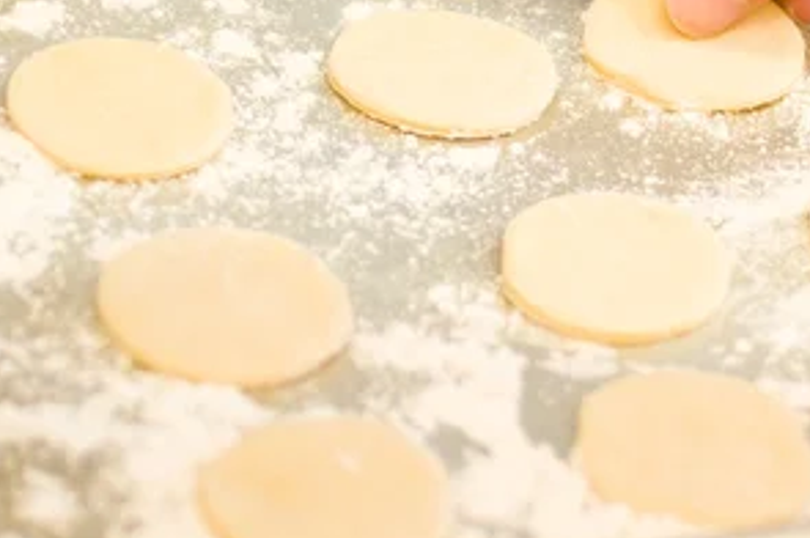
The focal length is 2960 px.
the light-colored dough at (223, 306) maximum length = 0.06 metres
